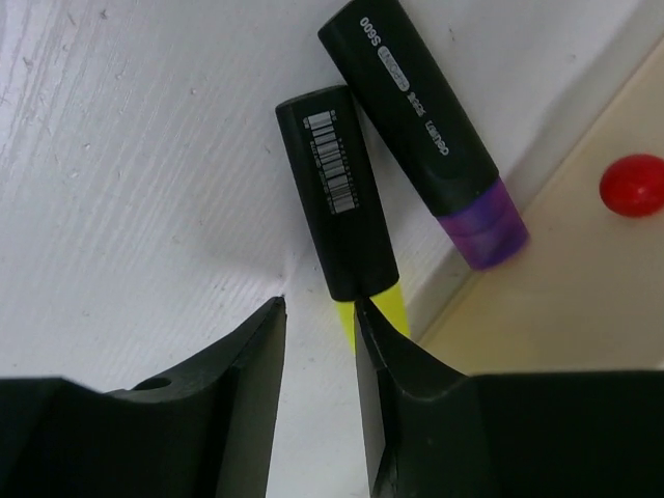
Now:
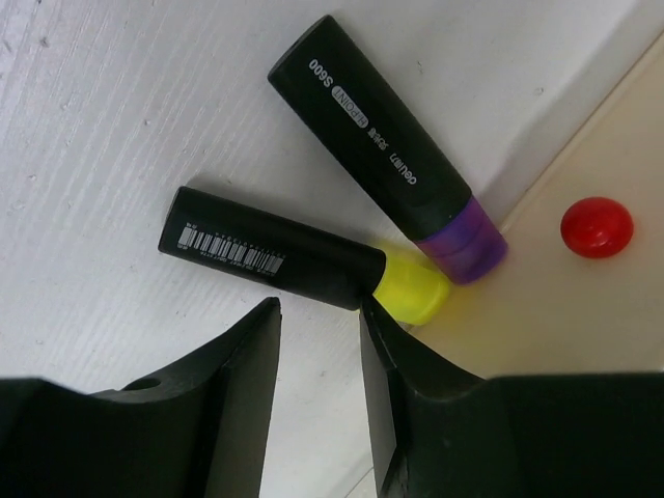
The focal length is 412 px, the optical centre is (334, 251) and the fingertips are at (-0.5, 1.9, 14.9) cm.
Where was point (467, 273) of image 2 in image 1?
[488, 256]
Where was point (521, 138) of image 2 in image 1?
[553, 108]
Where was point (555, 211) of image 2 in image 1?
[594, 173]
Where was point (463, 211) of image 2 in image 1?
[489, 189]
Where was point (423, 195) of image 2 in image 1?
[453, 167]
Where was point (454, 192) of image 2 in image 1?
[483, 168]
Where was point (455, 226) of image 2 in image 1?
[480, 206]
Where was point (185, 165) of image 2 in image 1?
[227, 134]
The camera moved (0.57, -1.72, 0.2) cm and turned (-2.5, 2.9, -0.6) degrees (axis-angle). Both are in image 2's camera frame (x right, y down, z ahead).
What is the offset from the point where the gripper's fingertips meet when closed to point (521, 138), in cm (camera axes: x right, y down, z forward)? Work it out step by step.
In image 1: (553, 108)
Lens distortion: small
Corrected for the turn = (553, 108) rotated by (2.5, -2.9, 0.6) degrees = (532, 94)
Disparity in y = 94 - 138 = -44 px
Pixels from centre = 94 - 251 = -157 px
Depth = (focal length * move down - pixels from centre * move ahead) / disparity = (412 * (-1.72) - (-157) * 0.2) / (-44) = (-708.64 - (-31.4)) / (-44) = -677.24 / (-44) = 15.4 cm
Right of the camera = (x - centre x) * depth / focal length = (521 - 334) * 15.4 / 412 = 7.0 cm
Down from the camera = (y - centre y) * depth / focal length = (138 - 251) * 15.4 / 412 = -4.2 cm
From the fingertips = (right, down, depth) - fingertips = (7.0, -4.2, 15.4) - (-0.5, 1.9, 14.9) = (7.5, -6.1, 0.5) cm
Is that point where the fingertips would close? no
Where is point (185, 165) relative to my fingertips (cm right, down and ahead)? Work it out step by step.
In image 1: (227, 134)
Lens distortion: small
Corrected for the turn = (227, 134) rotated by (2.5, -2.9, 0.6) degrees = (204, 111)
Disparity in y = 111 - 165 = -54 px
Pixels from centre = 111 - 251 = -140 px
Depth = (focal length * move down - pixels from centre * move ahead) / disparity = (412 * (-1.72) - (-140) * 0.2) / (-54) = (-708.64 - (-28)) / (-54) = -680.64 / (-54) = 12.6 cm
Right of the camera = (x - centre x) * depth / focal length = (185 - 334) * 12.6 / 412 = -4.6 cm
Down from the camera = (y - centre y) * depth / focal length = (165 - 251) * 12.6 / 412 = -2.6 cm
From the fingertips = (right, down, depth) - fingertips = (-4.6, -2.6, 12.6) - (-0.5, 1.9, 14.9) = (-4.1, -4.5, -2.3) cm
Is that point where the fingertips would close? no
